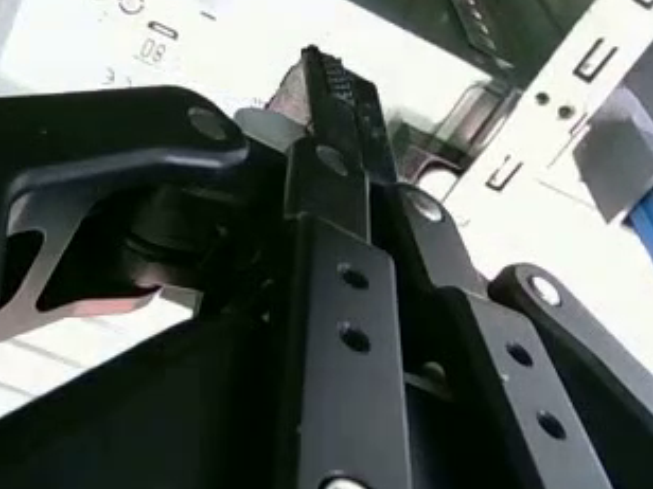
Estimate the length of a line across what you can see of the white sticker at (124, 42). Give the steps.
Physical size ≈ 5.0 cm
Edge pixels: (22, 4), (204, 73)
Size in the image = √((204 - 22)² + (73 - 4)²) = 195 px
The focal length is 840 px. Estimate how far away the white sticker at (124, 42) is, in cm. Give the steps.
Depth = focal length × physical size / size in the image = 840 × 5.0 / 195 = 21.5 cm
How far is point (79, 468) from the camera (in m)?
0.065
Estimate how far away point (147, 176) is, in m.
0.103
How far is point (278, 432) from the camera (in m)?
0.068
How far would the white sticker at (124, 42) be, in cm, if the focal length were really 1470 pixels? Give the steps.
Depth = focal length × physical size / size in the image = 1470 × 5.0 / 195 = 37.7 cm
